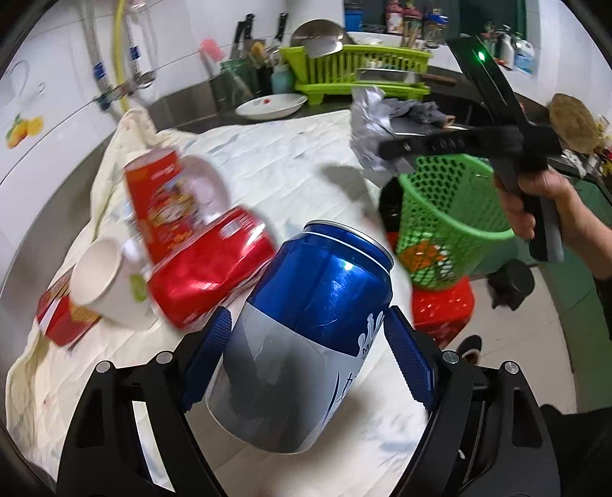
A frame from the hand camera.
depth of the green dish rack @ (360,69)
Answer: Seen from the camera, the green dish rack @ (360,69) lies at a depth of 18.1 inches.
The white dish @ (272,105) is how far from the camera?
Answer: Looking through the camera, the white dish @ (272,105) is about 22.3 inches away.
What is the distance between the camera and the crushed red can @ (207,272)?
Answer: The camera sees the crushed red can @ (207,272) at a depth of 6.2 inches.
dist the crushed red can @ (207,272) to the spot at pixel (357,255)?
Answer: The distance from the crushed red can @ (207,272) to the spot at pixel (357,255) is 4.4 inches.
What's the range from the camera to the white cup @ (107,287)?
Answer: The photo places the white cup @ (107,287) at a depth of 4.9 inches.
